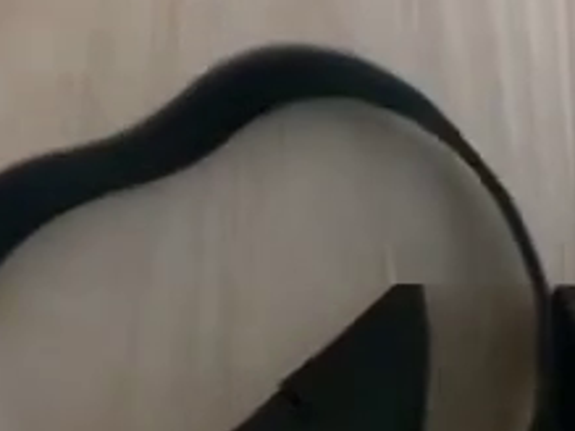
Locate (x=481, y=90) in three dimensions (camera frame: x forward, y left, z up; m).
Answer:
(0.105, -0.025, 0.016)

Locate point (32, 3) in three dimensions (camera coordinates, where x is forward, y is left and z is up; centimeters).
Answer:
(11.1, 3.2, 2.7)

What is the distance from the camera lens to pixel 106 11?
0.361 ft

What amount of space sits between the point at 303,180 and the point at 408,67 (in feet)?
0.06

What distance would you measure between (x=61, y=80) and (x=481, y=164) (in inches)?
2.11

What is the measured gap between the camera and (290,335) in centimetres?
10.6

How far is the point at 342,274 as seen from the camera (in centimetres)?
10.6

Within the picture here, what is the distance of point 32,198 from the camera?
0.11 meters

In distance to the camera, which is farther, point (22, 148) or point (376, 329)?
point (22, 148)

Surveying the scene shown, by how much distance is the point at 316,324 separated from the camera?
106mm

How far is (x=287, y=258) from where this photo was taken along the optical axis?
0.348 ft

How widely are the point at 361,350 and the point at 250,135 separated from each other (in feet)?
0.12

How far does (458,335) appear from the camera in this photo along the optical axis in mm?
105

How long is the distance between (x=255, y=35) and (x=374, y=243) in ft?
0.10

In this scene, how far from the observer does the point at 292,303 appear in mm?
106
